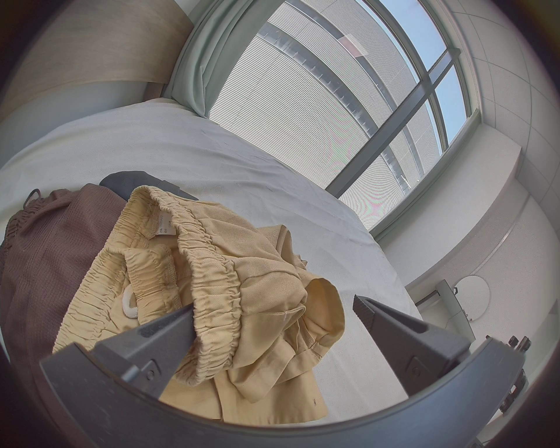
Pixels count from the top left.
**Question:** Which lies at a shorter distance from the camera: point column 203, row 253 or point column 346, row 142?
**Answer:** It's point column 203, row 253.

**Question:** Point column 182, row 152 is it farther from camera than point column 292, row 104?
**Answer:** nope

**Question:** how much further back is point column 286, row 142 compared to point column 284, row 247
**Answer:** Point column 286, row 142 sits 84.9cm further back.

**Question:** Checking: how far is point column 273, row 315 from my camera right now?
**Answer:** It's roughly 9.1cm from the lens.

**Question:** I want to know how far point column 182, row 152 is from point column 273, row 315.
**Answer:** ~45.1cm

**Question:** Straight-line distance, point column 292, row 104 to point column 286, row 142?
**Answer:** My estimate is 29.7cm.

